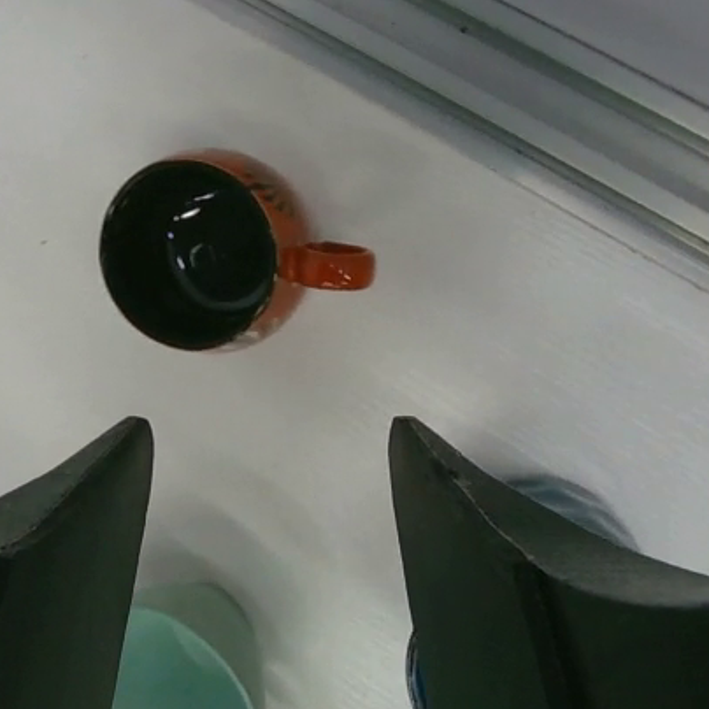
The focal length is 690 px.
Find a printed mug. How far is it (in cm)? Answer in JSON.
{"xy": [209, 260], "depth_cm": 30.4}
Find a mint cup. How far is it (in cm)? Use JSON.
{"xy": [190, 694], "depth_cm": 32.1}
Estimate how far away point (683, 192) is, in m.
0.268
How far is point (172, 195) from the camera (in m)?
0.283
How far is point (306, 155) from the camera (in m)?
0.296
